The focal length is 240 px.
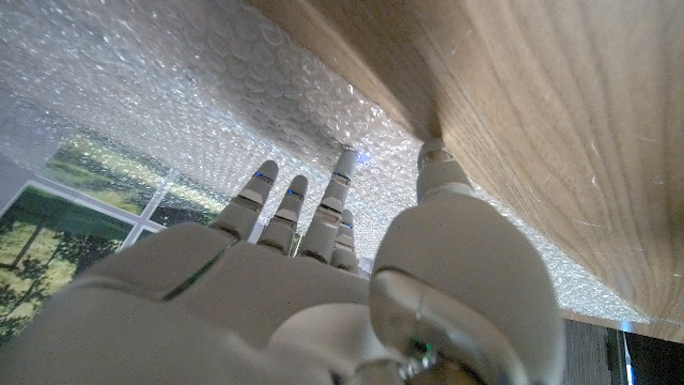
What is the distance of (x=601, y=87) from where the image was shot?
0.300 ft

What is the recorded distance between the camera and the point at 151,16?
11.7 cm

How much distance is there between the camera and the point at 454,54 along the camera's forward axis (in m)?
0.10

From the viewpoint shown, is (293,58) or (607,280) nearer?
(293,58)

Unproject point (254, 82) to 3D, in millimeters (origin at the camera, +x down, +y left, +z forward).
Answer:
(-64, 54, 139)

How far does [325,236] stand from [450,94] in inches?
3.54

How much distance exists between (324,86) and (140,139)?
28.9 cm

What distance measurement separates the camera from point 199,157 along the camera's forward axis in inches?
11.11

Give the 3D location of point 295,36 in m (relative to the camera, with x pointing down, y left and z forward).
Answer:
(-0.069, 0.023, 0.108)

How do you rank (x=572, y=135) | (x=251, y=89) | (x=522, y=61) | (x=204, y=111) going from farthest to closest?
(x=204, y=111), (x=251, y=89), (x=572, y=135), (x=522, y=61)

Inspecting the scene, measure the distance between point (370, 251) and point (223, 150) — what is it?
342 millimetres

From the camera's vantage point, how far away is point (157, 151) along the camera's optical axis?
0.31 m

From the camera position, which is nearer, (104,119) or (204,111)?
(204,111)

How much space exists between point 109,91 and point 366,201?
9.50 inches

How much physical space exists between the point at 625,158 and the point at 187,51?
23.5 cm

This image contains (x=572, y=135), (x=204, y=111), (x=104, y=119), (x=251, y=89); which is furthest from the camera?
(x=104, y=119)

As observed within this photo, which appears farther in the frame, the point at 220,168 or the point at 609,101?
the point at 220,168

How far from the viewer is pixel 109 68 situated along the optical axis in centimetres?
16.7

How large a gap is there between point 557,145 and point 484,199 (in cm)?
6.9

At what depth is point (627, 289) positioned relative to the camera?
27.7 centimetres

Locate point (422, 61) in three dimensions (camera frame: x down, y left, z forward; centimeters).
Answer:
(-5.5, -3.3, 10.2)

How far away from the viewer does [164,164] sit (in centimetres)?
35.2

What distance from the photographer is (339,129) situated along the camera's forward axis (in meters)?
0.16
